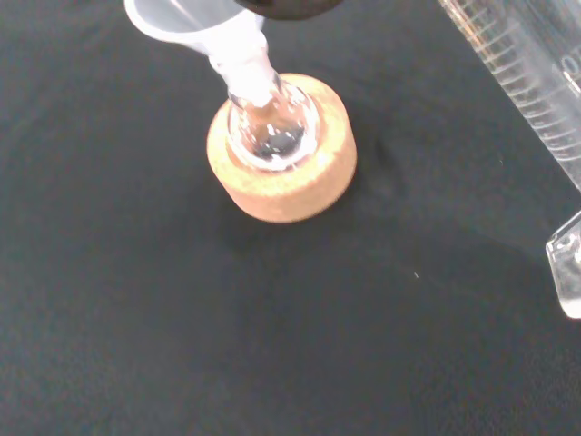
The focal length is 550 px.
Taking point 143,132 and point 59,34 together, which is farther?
point 59,34

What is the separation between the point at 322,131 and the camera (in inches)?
11.43

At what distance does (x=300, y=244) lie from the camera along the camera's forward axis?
299 millimetres

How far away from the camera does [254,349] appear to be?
27.9 centimetres

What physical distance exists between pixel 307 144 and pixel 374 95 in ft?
0.232

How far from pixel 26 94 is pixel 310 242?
25.3cm

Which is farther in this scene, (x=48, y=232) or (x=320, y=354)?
(x=48, y=232)

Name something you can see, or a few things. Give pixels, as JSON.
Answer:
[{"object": "cork ring", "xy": [286, 173]}, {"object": "shiny glass flask", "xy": [270, 126]}]

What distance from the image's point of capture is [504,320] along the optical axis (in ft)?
0.840

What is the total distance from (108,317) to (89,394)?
41mm

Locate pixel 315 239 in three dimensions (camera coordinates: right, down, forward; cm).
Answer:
(1.2, 1.1, 29.8)

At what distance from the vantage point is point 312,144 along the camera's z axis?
28.6cm

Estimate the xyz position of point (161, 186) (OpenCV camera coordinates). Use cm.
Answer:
(-8.1, -2.0, 34.1)

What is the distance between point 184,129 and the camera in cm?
35.7

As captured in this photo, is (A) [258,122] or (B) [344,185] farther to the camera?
(B) [344,185]

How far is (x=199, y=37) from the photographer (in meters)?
0.203

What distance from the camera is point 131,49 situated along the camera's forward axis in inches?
15.89

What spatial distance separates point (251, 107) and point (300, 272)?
0.292 feet
